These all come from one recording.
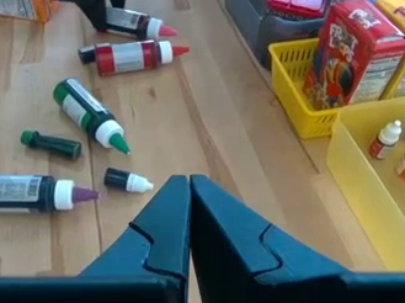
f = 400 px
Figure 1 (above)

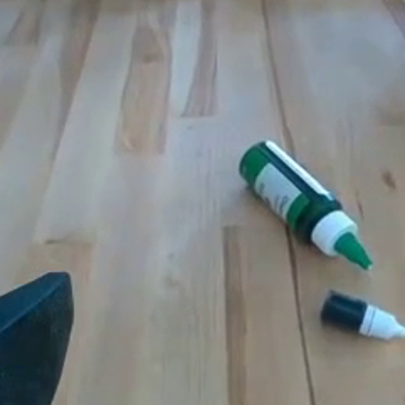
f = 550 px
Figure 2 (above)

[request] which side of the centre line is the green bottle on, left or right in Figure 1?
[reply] left
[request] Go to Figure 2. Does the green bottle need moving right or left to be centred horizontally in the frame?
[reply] left
